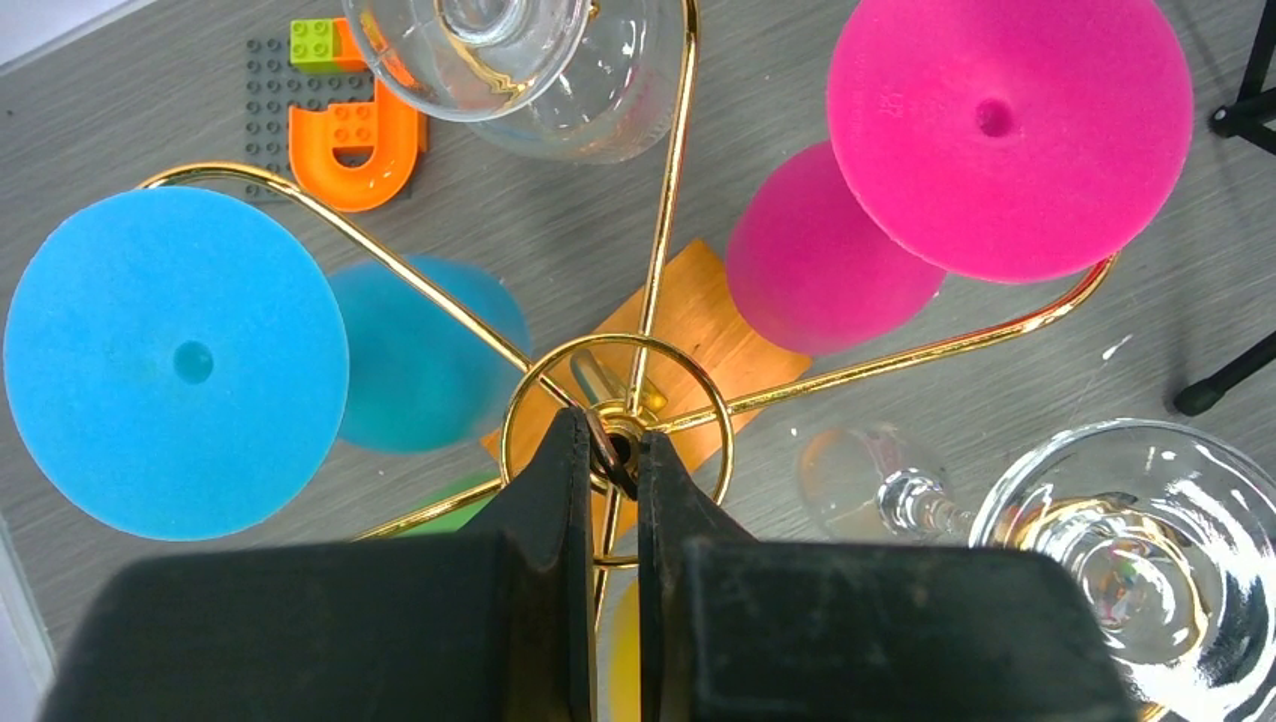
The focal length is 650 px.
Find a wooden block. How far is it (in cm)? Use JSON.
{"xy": [701, 324], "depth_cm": 45.6}
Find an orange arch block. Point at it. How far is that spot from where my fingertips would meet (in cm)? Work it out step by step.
Where the fingertips would meet: pixel (624, 443), depth ≈ 14.9 cm
Orange arch block: pixel (378, 128), depth ≈ 46.8 cm
Ahead = object depth - fingertip depth = 46.8 - 14.9 = 31.9 cm
Right of the fingertips ≈ -18.5 cm
Down from the fingertips ≈ -18.8 cm
Straight-line distance = √(ahead² + right² + down²) = √(31.9² + (-18.5)² + (-18.8)²) = 41.4 cm
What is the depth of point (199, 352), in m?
0.14
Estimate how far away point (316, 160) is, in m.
0.47
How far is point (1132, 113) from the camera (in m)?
0.13
